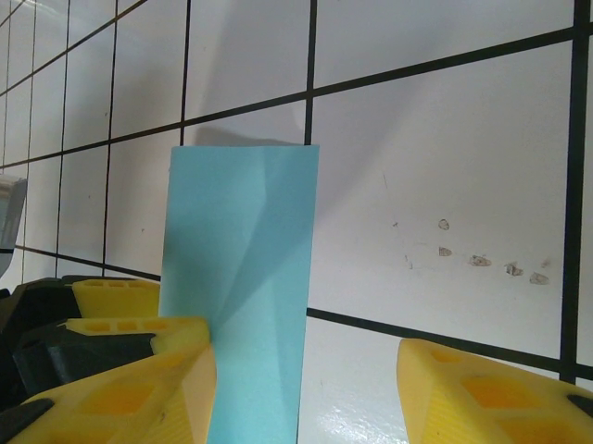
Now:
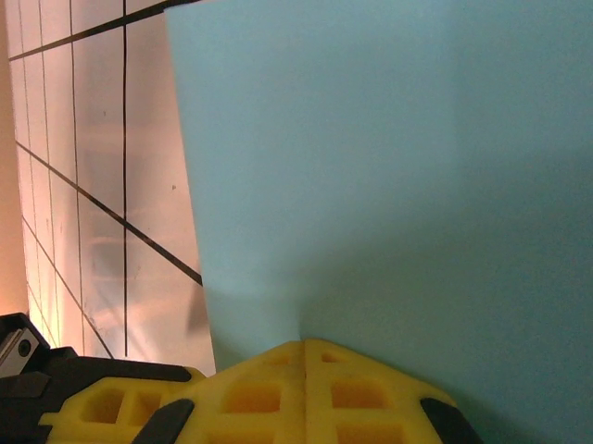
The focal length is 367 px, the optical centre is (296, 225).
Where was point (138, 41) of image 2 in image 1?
[119, 152]
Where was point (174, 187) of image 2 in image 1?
[143, 229]
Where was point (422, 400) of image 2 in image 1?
on the gripper
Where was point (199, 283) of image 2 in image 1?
[158, 280]
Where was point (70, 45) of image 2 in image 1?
[60, 157]
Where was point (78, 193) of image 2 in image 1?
[57, 259]
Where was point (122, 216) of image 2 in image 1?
[101, 261]
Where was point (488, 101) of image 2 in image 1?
[258, 165]
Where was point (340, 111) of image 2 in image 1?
[218, 174]
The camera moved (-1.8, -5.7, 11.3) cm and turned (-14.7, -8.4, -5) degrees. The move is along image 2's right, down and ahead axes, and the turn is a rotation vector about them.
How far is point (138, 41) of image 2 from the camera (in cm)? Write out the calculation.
Same point in image 1: (119, 152)
Lens distortion: small
Corrected for the turn = (119, 152) rotated by (14.7, 8.4, 5) degrees = (180, 40)
Shift in x = 180 - 138 = 42 px
Pixels from centre = 180 - 296 = -116 px
Depth = (focal length * move right - pixels from centre * move ahead) / shift = (367 * (-1.8) - (-116) * 11.3) / 42 = (-660.6 - (-1310.8)) / 42 = 650.2 / 42 = 15.5 cm
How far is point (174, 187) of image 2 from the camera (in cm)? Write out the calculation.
Same point in image 1: (143, 229)
Lens distortion: small
Corrected for the turn = (143, 229) rotated by (14.7, 8.4, 5) degrees = (203, 124)
Shift in y = 124 - 187 = -63 px
Pixels from centre = 124 - 225 = -101 px
Depth = (focal length * move down - pixels from centre * move ahead) / shift = (367 * (-5.7) - (-101) * 11.3) / (-63) = (-2091.9 - (-1141.3)) / (-63) = -950.6 / (-63) = 15.1 cm
